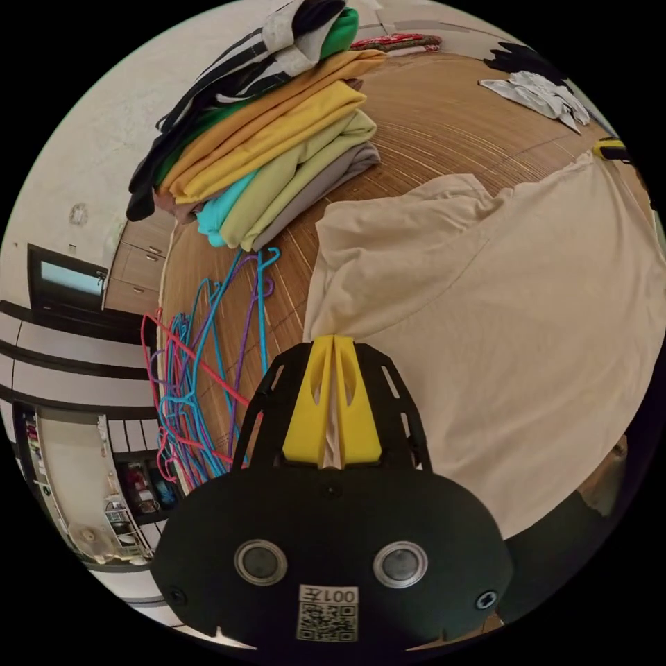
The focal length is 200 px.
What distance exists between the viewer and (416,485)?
0.04 m

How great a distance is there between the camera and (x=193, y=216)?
0.18m

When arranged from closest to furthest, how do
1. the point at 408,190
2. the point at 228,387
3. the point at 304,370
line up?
the point at 304,370 → the point at 408,190 → the point at 228,387

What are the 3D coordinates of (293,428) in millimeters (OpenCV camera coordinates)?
(-16, 34, 69)

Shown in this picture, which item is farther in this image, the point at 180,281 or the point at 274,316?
the point at 180,281

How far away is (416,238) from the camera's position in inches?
6.17

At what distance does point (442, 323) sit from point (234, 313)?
0.28 meters

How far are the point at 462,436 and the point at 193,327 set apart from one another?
458 mm

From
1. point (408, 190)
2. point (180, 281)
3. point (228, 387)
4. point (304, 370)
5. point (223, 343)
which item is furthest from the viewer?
point (180, 281)

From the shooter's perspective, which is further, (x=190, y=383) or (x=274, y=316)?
(x=190, y=383)

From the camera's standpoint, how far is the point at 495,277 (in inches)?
4.58

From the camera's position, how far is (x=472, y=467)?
0.10 meters

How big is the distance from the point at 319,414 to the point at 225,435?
267mm

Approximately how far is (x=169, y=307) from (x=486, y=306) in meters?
0.73

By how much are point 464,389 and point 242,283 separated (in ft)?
1.02

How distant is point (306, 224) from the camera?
0.23 m

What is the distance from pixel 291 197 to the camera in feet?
0.68

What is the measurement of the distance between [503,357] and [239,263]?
0.35 m

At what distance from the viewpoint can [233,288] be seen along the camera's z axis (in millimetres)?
291

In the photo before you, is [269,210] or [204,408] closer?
[269,210]

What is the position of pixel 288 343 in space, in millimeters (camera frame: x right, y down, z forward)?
(-53, 7, 215)

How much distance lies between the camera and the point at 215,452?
0.20 m

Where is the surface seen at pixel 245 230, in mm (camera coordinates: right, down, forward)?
(-117, -138, 216)
